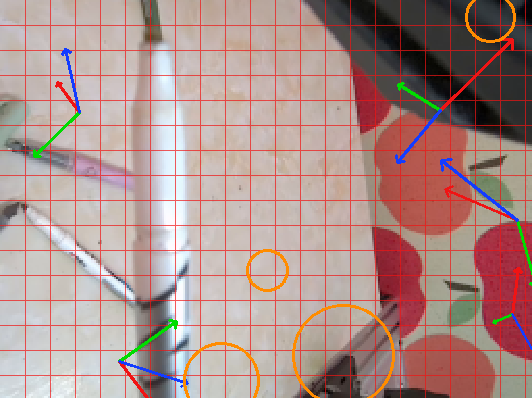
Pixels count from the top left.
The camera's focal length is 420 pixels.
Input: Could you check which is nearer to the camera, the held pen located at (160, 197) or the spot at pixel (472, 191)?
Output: The held pen located at (160, 197).
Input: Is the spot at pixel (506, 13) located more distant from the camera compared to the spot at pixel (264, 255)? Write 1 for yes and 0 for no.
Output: 0
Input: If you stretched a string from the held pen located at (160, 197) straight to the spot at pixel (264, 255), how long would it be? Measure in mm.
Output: 400 mm.
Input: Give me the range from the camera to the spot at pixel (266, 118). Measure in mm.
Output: 483 mm.
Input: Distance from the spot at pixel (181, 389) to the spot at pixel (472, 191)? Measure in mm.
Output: 719 mm.
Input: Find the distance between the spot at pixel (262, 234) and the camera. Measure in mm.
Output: 462 mm.
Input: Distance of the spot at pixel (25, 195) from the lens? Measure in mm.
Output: 235 mm.
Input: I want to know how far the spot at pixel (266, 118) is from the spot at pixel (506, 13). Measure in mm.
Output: 429 mm.
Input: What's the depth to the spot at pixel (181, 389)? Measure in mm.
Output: 74 mm.
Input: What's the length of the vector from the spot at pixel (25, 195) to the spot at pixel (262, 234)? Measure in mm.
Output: 269 mm.
